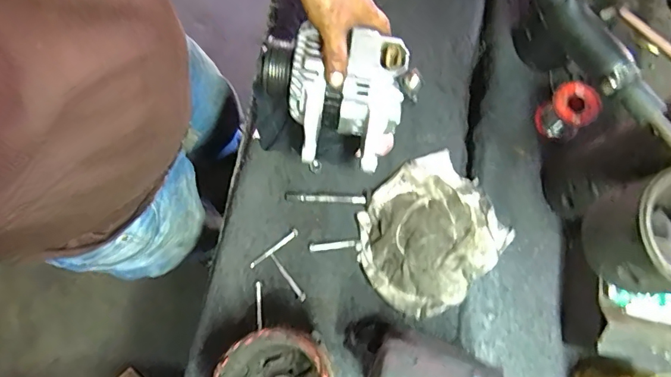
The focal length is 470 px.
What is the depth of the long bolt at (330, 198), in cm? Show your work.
Endpoints: (285, 196), (366, 200)
True span: about 9.8 cm
Span in pixels = sqrt((366 - 285)^2 + (200 - 196)^2) = 81 px
Distance = focal length * true span / span in pixels = 470 * 9.8 / 81 = 56.9 cm
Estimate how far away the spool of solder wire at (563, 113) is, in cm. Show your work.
Endpoints: (592, 87), (543, 136)
True span: about 8.4 cm
Span in pixels = sqrt((592 - 543)^2 + (136 - 87)^2) = 69 px
Distance = focal length * true span / span in pixels = 470 * 8.4 / 69 = 57.2 cm
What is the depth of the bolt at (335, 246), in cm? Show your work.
Endpoints: (308, 248), (356, 244)
True span: about 5.7 cm
Span in pixels = sqrt((356 - 308)^2 + (248 - 244)^2) = 48 px
Distance = focal length * true span / span in pixels = 470 * 5.7 / 48 = 55.8 cm
